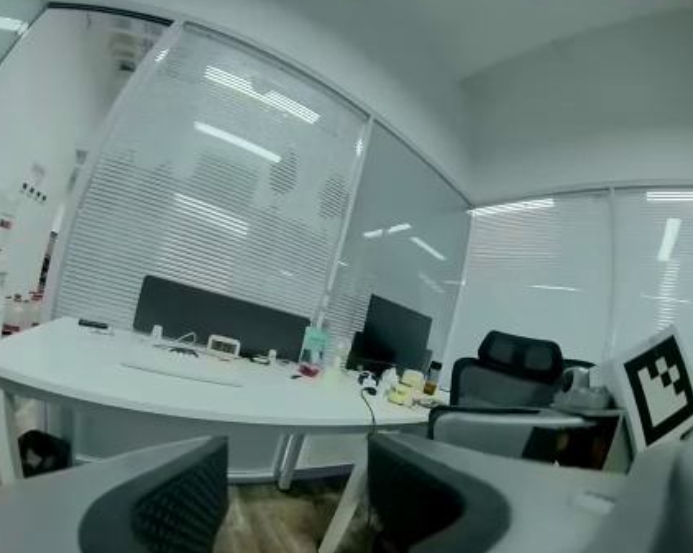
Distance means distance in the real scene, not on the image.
Query: What's the straight distance from the spot at x=332, y=187 over to the spot at x=340, y=258? Roughly is fine.
Result: 41 cm
Query: The spot at x=132, y=384 — depth? Roughly is fine.
Result: 40 cm
Query: Guess how far the spot at x=332, y=187 is from the lens. Roughly is fine.
Result: 143 cm
Query: Is the camera more than 220 cm away from the spot at x=340, y=258?
Result: nope
Query: From the camera's point of view, which is nearer: the spot at x=204, y=291 or the spot at x=375, y=168?
Result: the spot at x=204, y=291
Query: Depth reading at the spot at x=373, y=271? Roughly is fine.
Result: 156 cm
